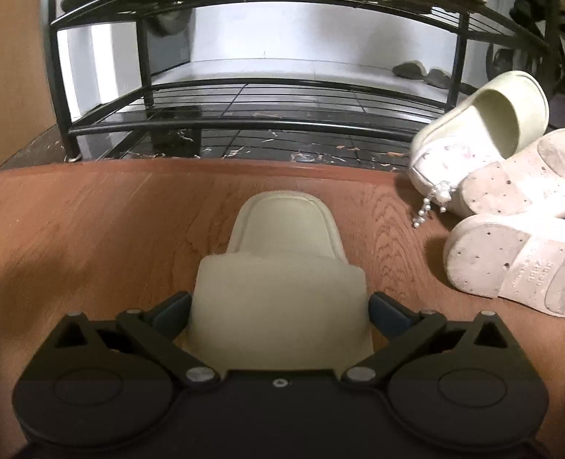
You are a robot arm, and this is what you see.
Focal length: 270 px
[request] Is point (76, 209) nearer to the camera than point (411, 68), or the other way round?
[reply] point (76, 209)
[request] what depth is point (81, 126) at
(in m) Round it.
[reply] about 0.34m
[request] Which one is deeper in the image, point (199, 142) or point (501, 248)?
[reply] point (199, 142)
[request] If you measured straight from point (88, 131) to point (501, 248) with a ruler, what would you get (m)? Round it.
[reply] about 0.54m
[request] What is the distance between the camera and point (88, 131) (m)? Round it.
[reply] about 0.34m
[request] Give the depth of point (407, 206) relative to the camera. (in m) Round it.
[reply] about 0.28m
